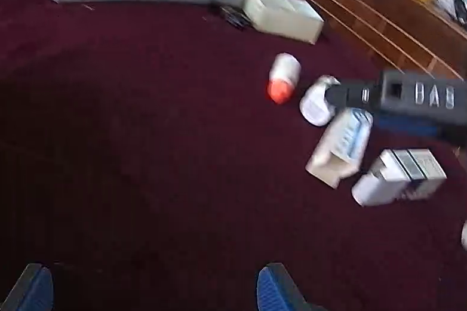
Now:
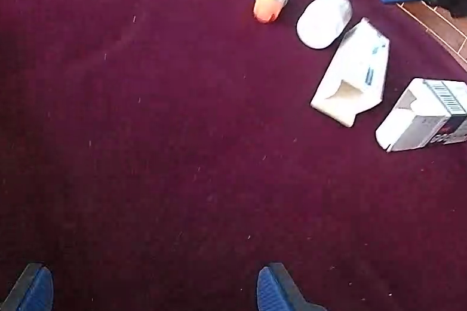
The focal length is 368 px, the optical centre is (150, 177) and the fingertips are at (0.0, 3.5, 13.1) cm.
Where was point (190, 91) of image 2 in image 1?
[220, 156]
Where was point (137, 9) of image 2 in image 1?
[180, 86]
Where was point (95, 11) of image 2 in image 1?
[149, 86]
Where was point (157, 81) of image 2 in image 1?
[197, 146]
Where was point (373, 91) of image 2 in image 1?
[353, 162]
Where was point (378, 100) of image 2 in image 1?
[356, 169]
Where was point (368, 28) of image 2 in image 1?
[355, 110]
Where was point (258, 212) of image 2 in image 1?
[261, 247]
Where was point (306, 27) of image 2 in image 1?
[308, 107]
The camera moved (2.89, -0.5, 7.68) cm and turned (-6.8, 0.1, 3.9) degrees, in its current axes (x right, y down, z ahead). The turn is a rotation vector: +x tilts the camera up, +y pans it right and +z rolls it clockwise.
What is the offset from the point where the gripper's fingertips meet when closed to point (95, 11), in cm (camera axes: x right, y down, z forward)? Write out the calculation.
Match in image 1: (149, 86)
Lens distortion: too large to triangulate
Estimated depth: about 23.3 cm
Right of the camera: about -3.8 cm
Down from the camera: about -11.5 cm
Offset = (right, down, depth) - fingertips = (-3.8, -11.5, 23.3) - (0.0, 3.5, 13.1) = (-3.8, -15.0, 10.2) cm
Between the fingers? no
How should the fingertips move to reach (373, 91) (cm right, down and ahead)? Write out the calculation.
Match in image 1: (353, 162)
Lens distortion: too large to triangulate
Estimated depth: about 18.5 cm
Right of the camera: about 13.2 cm
Down from the camera: about -5.1 cm
Offset = (right, down, depth) - fingertips = (13.2, -5.1, 18.5) - (0.0, 3.5, 13.1) = (13.2, -8.6, 5.4) cm
Between the fingers? no
